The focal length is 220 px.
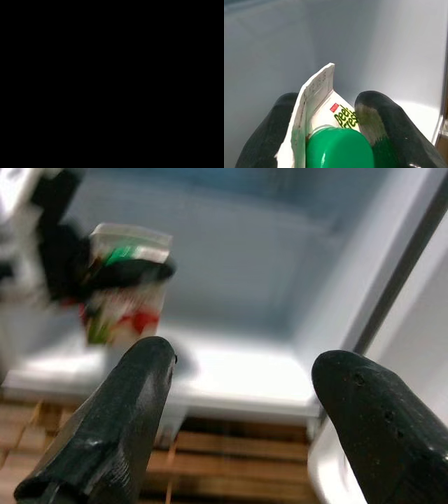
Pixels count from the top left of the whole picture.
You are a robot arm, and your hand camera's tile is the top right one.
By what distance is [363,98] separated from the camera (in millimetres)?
92

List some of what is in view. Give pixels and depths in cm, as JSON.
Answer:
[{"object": "carton", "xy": [326, 159], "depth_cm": 6.5}]

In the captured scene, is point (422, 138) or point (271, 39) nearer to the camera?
point (422, 138)

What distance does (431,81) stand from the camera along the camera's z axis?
27.3cm

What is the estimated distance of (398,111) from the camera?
0.076 metres

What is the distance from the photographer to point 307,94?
0.085 meters

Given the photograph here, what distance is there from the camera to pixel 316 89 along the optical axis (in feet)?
0.304

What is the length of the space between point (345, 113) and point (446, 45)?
0.194m

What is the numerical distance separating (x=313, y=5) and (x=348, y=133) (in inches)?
9.97

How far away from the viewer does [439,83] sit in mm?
270

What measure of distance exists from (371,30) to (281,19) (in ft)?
0.378

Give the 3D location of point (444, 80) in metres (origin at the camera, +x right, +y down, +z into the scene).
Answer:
(0.128, -0.004, 0.267)

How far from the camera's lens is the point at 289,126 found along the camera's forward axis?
63 mm

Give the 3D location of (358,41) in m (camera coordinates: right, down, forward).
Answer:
(0.029, -0.057, 0.292)

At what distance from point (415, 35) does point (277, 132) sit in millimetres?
231

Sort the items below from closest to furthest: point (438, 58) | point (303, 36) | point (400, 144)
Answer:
point (400, 144) < point (438, 58) < point (303, 36)

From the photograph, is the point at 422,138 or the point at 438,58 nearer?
the point at 422,138
